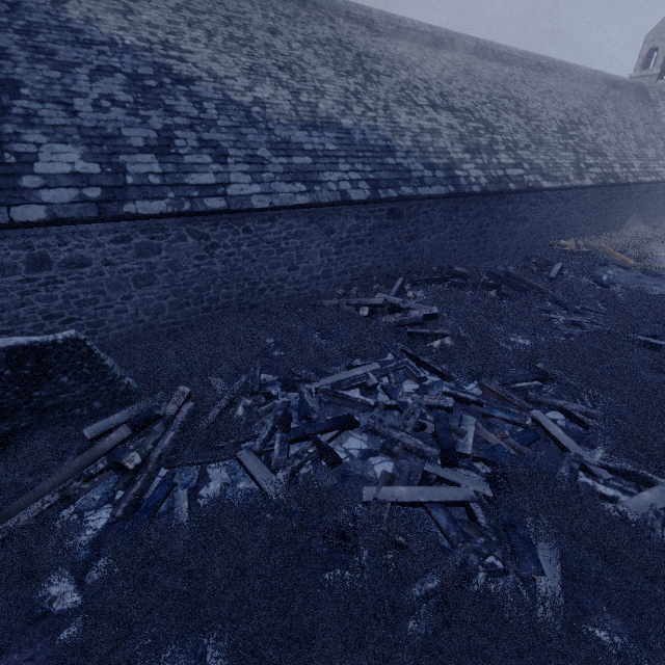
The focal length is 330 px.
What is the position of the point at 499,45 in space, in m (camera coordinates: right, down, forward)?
(8.58, -14.78, 17.11)

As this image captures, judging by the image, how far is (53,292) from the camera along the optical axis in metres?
6.23

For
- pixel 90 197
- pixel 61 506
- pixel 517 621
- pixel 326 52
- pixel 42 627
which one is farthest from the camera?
pixel 326 52

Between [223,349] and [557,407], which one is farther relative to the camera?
[223,349]

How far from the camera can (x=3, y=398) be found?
4348 millimetres

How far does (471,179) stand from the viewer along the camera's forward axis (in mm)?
11141

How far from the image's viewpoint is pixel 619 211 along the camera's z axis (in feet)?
58.0

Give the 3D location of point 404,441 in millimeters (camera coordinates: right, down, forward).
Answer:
(1040, 1564, 4789)

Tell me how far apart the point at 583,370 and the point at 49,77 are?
12.0 m

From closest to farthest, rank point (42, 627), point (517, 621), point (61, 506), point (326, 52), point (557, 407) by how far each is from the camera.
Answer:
point (517, 621), point (42, 627), point (61, 506), point (557, 407), point (326, 52)

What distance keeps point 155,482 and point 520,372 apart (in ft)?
20.2

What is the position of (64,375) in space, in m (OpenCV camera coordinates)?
(-3.73, 0.60, 4.64)

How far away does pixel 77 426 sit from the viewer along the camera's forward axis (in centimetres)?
496

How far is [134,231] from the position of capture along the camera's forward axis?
21.4ft

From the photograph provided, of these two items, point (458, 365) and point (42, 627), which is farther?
point (458, 365)

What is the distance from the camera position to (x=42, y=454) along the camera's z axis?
4.45 m

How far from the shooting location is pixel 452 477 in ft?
14.0

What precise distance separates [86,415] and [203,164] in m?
5.48

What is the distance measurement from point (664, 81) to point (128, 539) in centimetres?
3985

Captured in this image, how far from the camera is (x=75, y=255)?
244 inches

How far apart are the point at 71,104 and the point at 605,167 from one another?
824 inches

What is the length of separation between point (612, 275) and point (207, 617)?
15366 mm

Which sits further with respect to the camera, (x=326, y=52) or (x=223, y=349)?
(x=326, y=52)
